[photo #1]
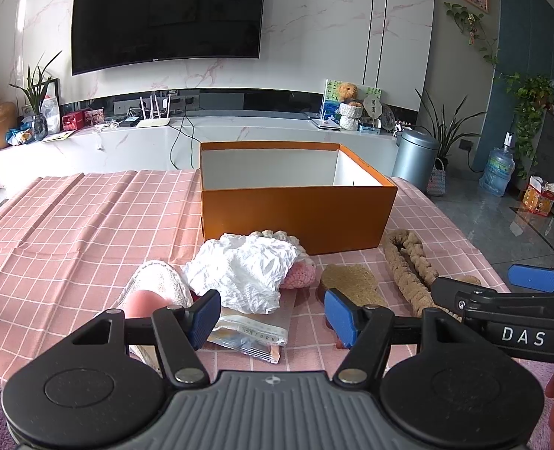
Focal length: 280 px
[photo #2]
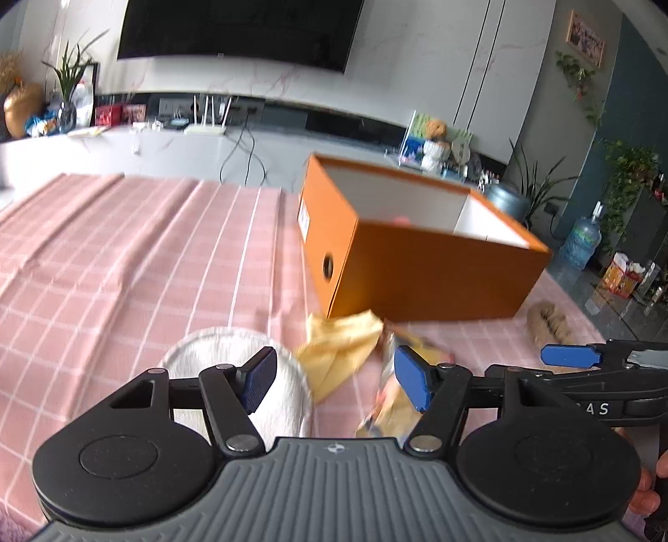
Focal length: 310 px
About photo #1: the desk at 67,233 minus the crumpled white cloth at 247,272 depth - 12 cm
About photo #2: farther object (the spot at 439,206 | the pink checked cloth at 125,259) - the spot at 439,206
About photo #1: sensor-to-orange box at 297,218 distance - 39 cm
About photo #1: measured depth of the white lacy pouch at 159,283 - 30 cm
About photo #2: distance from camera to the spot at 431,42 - 124 cm
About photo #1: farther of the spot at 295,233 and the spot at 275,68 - the spot at 275,68
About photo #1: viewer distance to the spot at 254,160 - 54 cm
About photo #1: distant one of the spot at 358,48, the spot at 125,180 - the spot at 358,48
